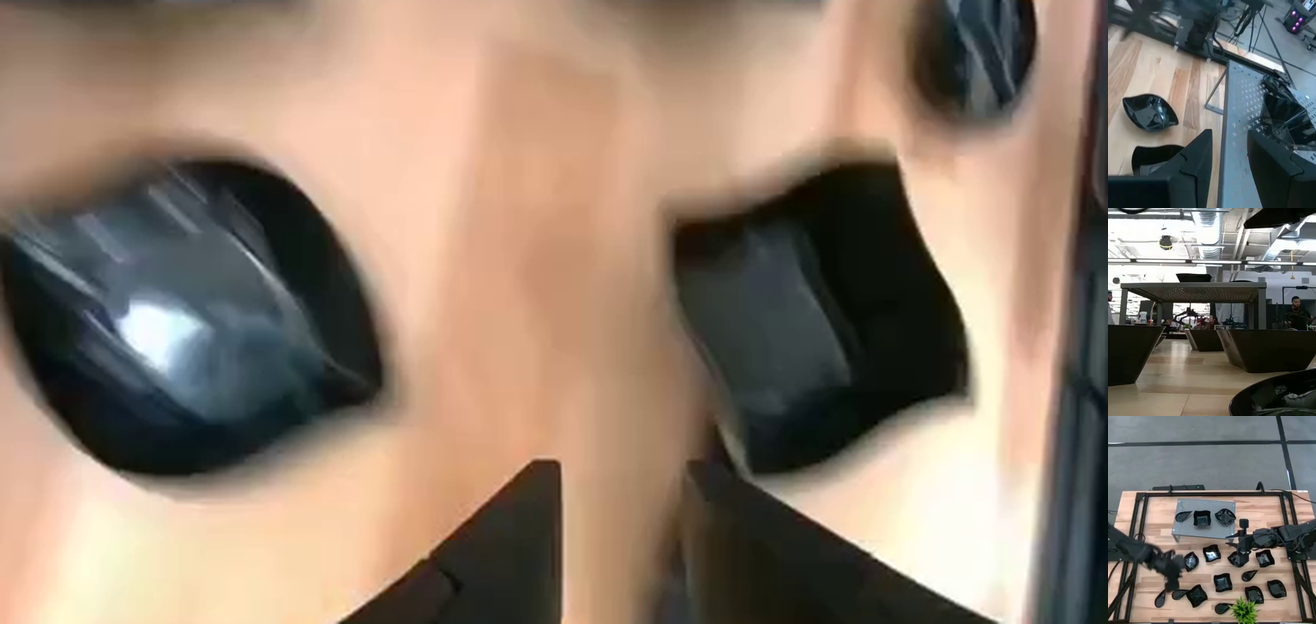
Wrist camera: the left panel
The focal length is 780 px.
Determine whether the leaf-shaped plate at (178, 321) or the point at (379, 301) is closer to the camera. leaf-shaped plate at (178, 321)
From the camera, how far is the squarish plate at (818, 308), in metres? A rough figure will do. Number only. 0.24
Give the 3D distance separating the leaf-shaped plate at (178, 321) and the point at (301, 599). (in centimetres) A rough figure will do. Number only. 8
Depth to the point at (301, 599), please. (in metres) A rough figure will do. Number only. 0.22
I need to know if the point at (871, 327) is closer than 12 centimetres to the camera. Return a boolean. false
